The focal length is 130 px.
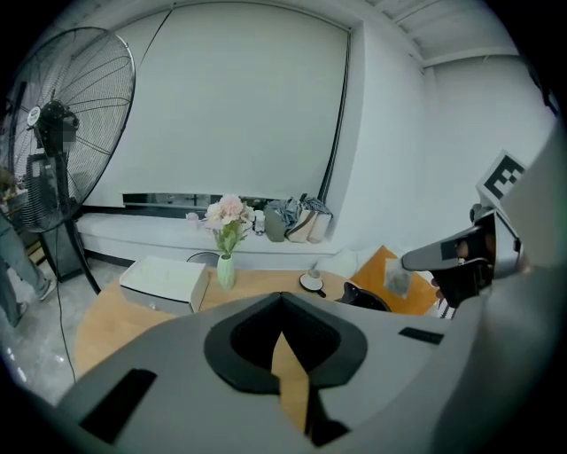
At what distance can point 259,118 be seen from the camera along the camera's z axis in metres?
0.79

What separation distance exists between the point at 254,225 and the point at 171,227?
0.67 m

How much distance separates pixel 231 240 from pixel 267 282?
221 millimetres

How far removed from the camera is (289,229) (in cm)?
95.7

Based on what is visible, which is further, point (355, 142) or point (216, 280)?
point (355, 142)

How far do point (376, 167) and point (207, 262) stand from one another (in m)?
1.46

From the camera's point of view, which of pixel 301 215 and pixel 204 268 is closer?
pixel 204 268

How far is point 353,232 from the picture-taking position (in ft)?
3.53

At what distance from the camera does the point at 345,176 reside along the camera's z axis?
0.91 m

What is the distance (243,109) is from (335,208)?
1.02 m

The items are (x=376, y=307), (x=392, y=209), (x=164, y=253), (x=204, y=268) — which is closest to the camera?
(x=376, y=307)

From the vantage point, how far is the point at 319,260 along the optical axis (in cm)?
110.6

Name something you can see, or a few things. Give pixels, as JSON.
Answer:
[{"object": "tea bag", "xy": [398, 278]}]

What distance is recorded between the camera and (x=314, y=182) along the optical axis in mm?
1117

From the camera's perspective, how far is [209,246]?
0.86m

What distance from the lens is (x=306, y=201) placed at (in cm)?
109.9

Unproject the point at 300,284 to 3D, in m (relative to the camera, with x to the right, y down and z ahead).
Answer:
(0.068, 0.210, 0.476)

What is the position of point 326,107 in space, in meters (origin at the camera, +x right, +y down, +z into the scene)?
(0.358, -0.984, 0.843)
